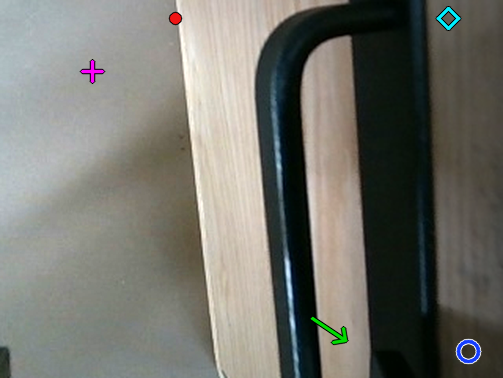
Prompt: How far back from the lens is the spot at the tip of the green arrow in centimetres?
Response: approx. 19.7 cm

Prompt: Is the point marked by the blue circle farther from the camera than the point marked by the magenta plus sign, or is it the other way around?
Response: the point marked by the magenta plus sign

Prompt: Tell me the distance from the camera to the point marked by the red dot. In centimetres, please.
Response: approx. 35.6 cm

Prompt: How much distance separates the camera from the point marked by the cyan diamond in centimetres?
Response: approx. 12.3 cm

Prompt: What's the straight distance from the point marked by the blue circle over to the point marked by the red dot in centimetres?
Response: approx. 27.1 cm

